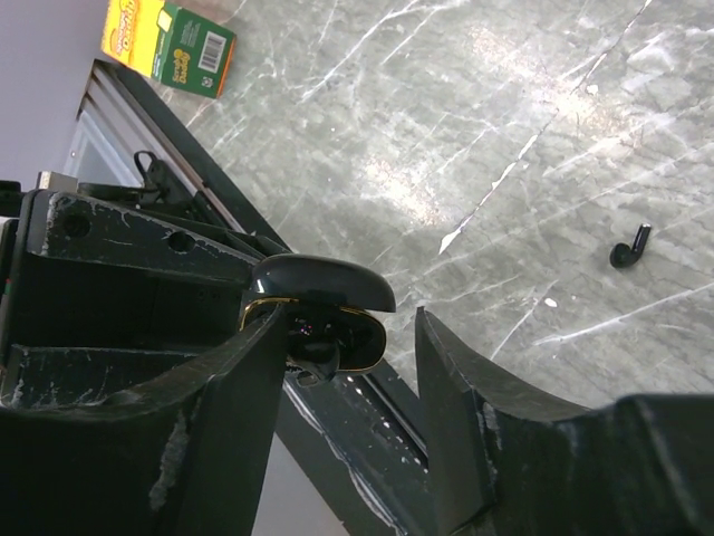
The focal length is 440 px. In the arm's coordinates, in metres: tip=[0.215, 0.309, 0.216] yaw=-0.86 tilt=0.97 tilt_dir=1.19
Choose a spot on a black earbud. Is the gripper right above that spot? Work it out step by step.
Black earbud: pixel (623, 256)
Where the gripper would land: (517, 278)
Gap right in the picture ≈ 0.068 m
Gap up in the picture ≈ 0.017 m
Picture right, in the arm's axes = (cos(yaw), sin(yaw)) = (cos(-0.86), sin(-0.86)) = (0.652, -0.758)
Picture up, in the arm's axes = (-sin(yaw), cos(yaw)) = (0.758, 0.652)
Move = gap right × picture right + gap up × picture up = 0.068 × (0.652, -0.758) + 0.017 × (0.758, 0.652) = (0.057, -0.040) m
Target = tip + move = (0.215, 0.309) + (0.057, -0.040) = (0.272, 0.269) m
Distance to move = √(0.057² + (-0.040)²) = 0.070 m
Lined up (within 0.02 m)? 0.070 ≥ 0.02, so no
